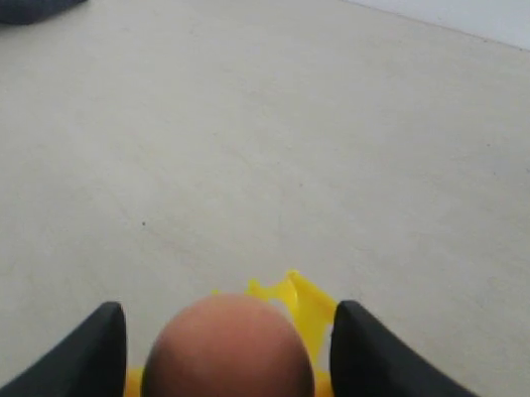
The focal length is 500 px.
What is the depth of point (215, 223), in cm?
24.7
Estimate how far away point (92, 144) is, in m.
0.314
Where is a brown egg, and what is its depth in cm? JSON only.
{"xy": [228, 382], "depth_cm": 10.1}
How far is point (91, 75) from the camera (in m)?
0.398
